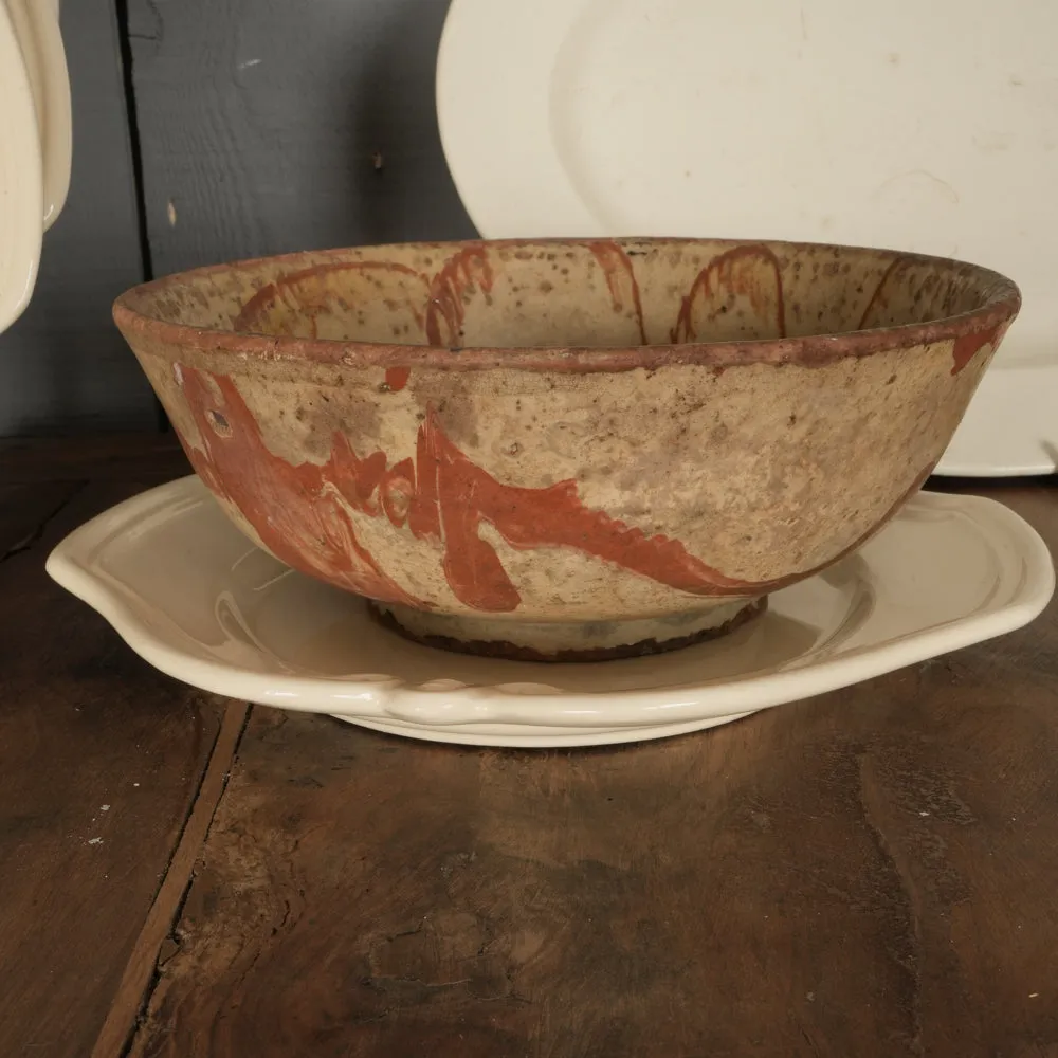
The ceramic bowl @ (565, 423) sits 46 cm from the camera.
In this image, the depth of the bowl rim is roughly 45 cm.
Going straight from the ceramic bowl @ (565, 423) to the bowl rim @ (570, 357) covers 2 cm.
